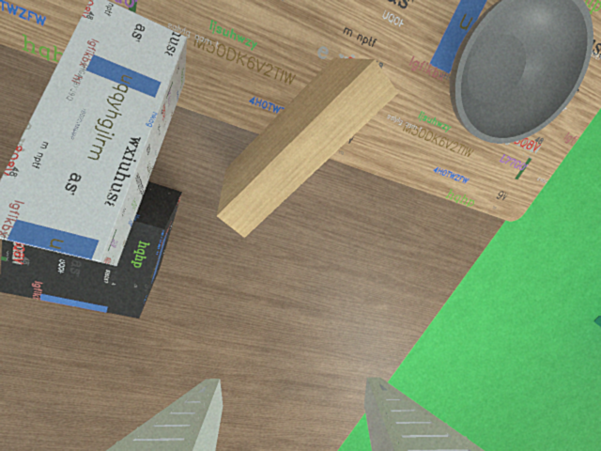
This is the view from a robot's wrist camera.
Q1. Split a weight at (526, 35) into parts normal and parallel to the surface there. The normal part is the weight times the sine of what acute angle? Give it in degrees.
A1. 62

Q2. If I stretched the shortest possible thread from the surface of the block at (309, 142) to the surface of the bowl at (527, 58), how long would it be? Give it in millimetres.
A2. 64

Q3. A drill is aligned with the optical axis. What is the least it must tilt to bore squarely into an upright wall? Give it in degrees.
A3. 61

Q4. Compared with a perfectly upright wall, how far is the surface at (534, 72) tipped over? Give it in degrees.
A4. 59

